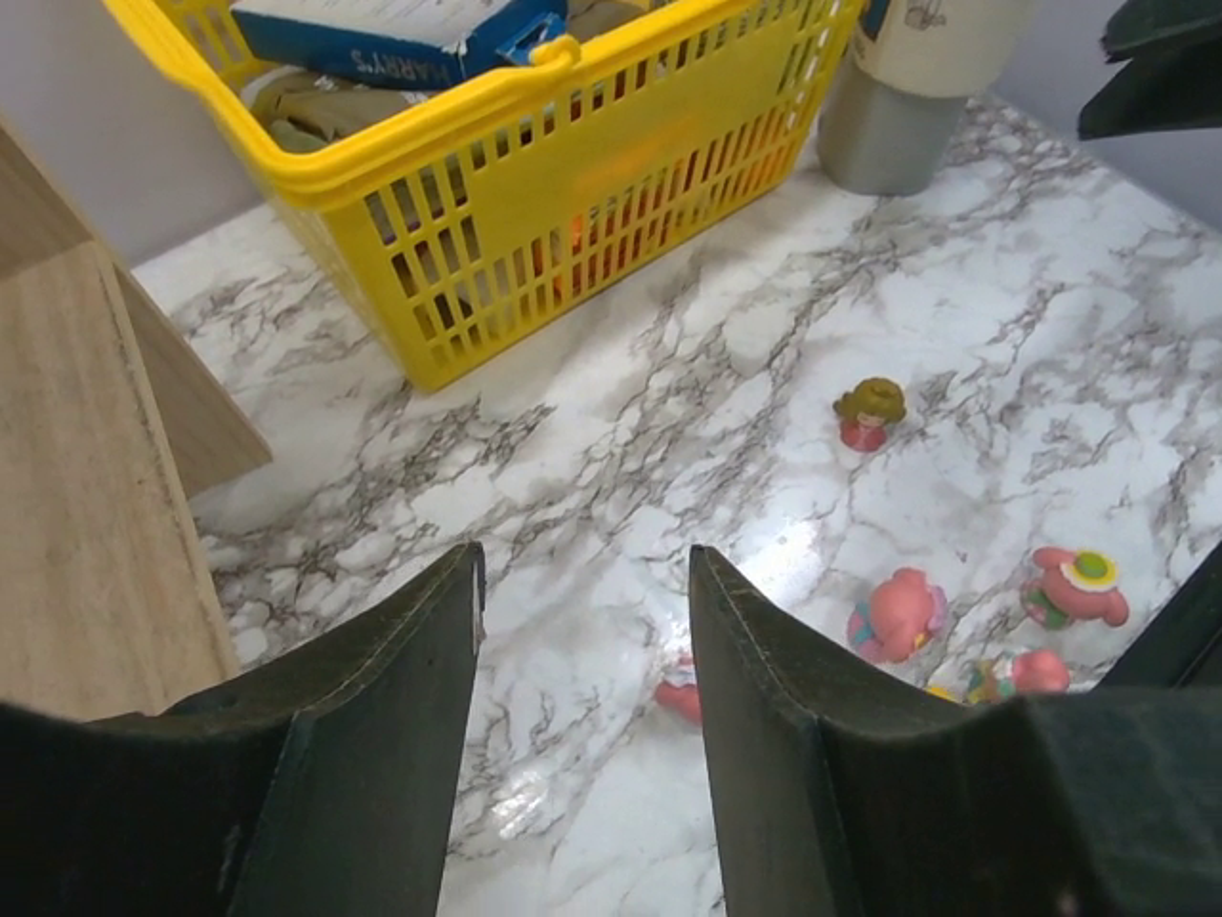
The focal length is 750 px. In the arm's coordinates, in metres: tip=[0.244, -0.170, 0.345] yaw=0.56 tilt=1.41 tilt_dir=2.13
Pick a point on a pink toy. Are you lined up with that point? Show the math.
Pink toy: pixel (898, 612)
Going straight down, the gripper lands at: (603, 789)
Offset right in the picture: about 0.169 m
Offset up in the picture: about 0.087 m
Picture right, in the arm's axes = (cos(yaw), sin(yaw)) = (cos(0.56), sin(0.56)) = (0.847, 0.531)
Picture up, in the arm's axes = (-sin(yaw), cos(yaw)) = (-0.531, 0.847)
Move = offset right * picture right + offset up * picture up = 0.169 * (0.847, 0.531) + 0.087 * (-0.531, 0.847) = (0.097, 0.163) m
New position = tip + move = (0.244, -0.170) + (0.097, 0.163) = (0.341, -0.007) m
Length of the move = sqrt(0.097^2 + 0.163^2) = 0.190 m
Lined up (within 0.02 m)? 0.190 >= 0.02, so no
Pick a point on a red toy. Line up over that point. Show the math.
Red toy: pixel (676, 692)
Going straight down, the gripper lands at: (603, 789)
Offset right in the picture: about 0.040 m
Offset up in the picture: about 0.043 m
Picture right, in the arm's axes = (cos(yaw), sin(yaw)) = (cos(0.56), sin(0.56)) = (0.847, 0.531)
Picture up, in the arm's axes = (-sin(yaw), cos(yaw)) = (-0.531, 0.847)
Move = offset right * picture right + offset up * picture up = 0.040 * (0.847, 0.531) + 0.043 * (-0.531, 0.847) = (0.011, 0.058) m
New position = tip + move = (0.244, -0.170) + (0.011, 0.058) = (0.255, -0.112) m
Length of the move = sqrt(0.011^2 + 0.058^2) = 0.059 m
Lined up before moving (within 0.02 m)? 0.059 >= 0.02, so no
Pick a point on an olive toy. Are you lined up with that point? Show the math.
Olive toy: pixel (869, 411)
Going straight down, the gripper lands at: (603, 789)
Offset right in the picture: about 0.177 m
Offset up in the picture: about 0.230 m
Picture right, in the arm's axes = (cos(yaw), sin(yaw)) = (cos(0.56), sin(0.56)) = (0.847, 0.531)
Picture up, in the arm's axes = (-sin(yaw), cos(yaw)) = (-0.531, 0.847)
Move = offset right * picture right + offset up * picture up = 0.177 * (0.847, 0.531) + 0.230 * (-0.531, 0.847) = (0.028, 0.289) m
New position = tip + move = (0.244, -0.170) + (0.028, 0.289) = (0.272, 0.119) m
Length of the move = sqrt(0.028^2 + 0.289^2) = 0.290 m
Lined up (within 0.02 m)? 0.290 >= 0.02, so no
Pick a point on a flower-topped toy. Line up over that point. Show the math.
Flower-topped toy: pixel (1074, 583)
Going straight down, the gripper lands at: (603, 789)
Offset right in the picture: about 0.278 m
Offset up in the picture: about 0.105 m
Picture right, in the arm's axes = (cos(yaw), sin(yaw)) = (cos(0.56), sin(0.56)) = (0.847, 0.531)
Picture up, in the arm's axes = (-sin(yaw), cos(yaw)) = (-0.531, 0.847)
Move = offset right * picture right + offset up * picture up = 0.278 * (0.847, 0.531) + 0.105 * (-0.531, 0.847) = (0.180, 0.237) m
New position = tip + move = (0.244, -0.170) + (0.180, 0.237) = (0.424, 0.067) m
Length of the move = sqrt(0.180^2 + 0.237^2) = 0.298 m
Lined up before moving (within 0.02 m)? 0.298 >= 0.02, so no
